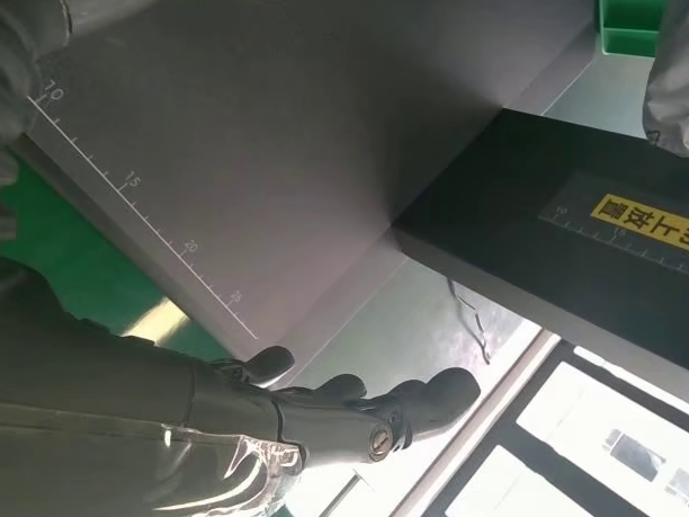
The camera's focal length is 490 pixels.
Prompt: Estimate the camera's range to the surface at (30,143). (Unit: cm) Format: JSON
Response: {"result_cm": 17.8}

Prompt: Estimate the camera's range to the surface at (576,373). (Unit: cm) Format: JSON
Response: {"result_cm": 180.9}

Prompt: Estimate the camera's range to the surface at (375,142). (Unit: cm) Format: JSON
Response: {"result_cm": 27.9}

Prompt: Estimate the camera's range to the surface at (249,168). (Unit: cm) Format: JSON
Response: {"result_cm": 23.6}

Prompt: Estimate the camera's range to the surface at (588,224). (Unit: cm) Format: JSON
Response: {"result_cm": 26.3}

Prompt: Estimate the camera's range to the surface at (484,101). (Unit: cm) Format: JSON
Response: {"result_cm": 32.2}

